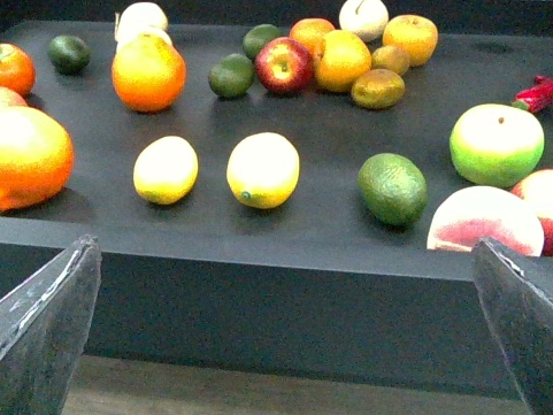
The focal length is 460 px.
**The distance from the gripper fingertips to the lemon at column 263, row 161 is what?**
About 31 centimetres

